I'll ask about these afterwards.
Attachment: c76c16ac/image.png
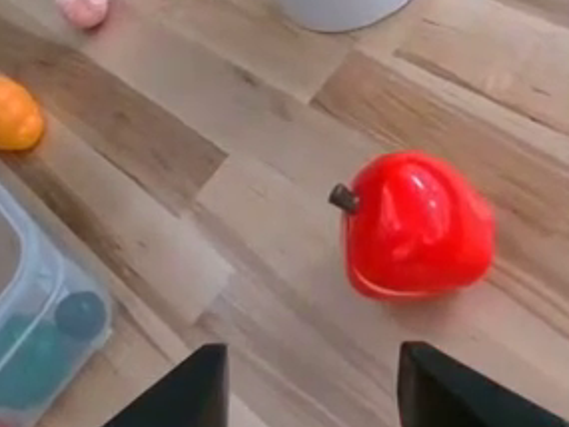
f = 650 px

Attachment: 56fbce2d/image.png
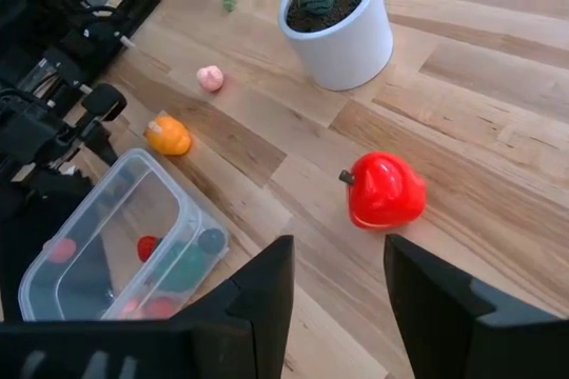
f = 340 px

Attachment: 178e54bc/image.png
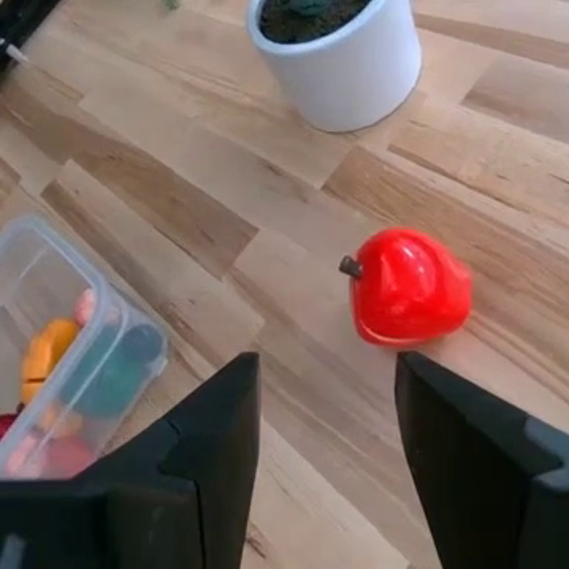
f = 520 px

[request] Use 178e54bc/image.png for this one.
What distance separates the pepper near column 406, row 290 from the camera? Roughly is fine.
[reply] 9 in
